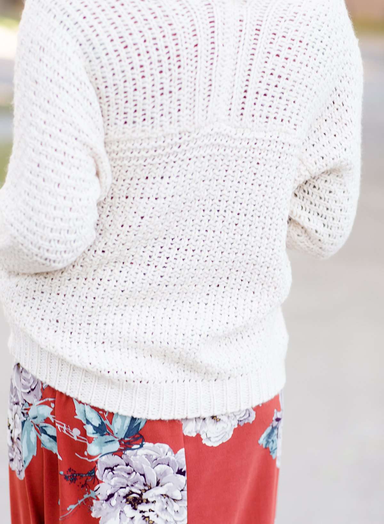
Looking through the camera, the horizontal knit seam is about 1.38 m away.
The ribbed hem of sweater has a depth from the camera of 1.46 m.
